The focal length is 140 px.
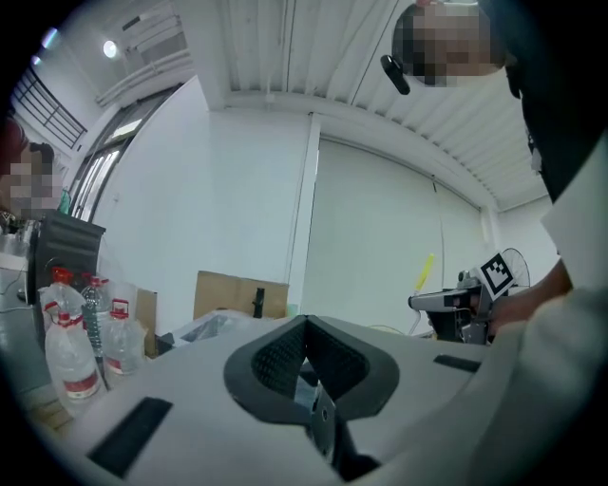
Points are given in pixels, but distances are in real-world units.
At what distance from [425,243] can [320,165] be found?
1481 millimetres

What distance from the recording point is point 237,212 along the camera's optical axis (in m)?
0.94

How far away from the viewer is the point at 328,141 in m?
1.38

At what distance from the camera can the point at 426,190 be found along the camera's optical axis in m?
1.54

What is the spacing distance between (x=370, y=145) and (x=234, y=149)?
1484mm

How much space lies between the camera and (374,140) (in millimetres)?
1362

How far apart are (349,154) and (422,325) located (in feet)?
7.08

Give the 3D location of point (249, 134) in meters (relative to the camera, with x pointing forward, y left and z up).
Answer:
(1.058, 0.488, 0.982)

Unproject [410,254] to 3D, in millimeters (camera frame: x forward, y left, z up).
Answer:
(1331, -1152, -124)

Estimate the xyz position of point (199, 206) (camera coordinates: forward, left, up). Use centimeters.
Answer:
(90.6, 76.5, 27.3)

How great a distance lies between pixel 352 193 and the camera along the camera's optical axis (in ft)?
4.30

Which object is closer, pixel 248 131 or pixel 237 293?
pixel 237 293

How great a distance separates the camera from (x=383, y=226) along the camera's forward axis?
1.31 m

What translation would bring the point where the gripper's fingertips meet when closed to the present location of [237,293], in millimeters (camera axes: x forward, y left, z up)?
(725, 432, -268)

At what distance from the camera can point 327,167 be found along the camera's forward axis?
1.31 metres

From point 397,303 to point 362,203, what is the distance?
105.9cm

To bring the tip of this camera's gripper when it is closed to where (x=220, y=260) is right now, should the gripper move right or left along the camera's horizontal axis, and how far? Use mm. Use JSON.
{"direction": "left", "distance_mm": 562}

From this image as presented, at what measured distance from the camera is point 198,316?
0.77 meters

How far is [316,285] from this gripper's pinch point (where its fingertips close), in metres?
1.06

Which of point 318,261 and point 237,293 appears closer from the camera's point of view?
point 237,293

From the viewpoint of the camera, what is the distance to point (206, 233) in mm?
888

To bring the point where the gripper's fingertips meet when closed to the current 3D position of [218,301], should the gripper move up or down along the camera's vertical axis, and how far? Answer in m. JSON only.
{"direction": "down", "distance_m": 0.323}

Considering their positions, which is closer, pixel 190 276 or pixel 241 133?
pixel 190 276

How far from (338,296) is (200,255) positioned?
3.600 feet

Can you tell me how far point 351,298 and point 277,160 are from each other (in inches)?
51.53
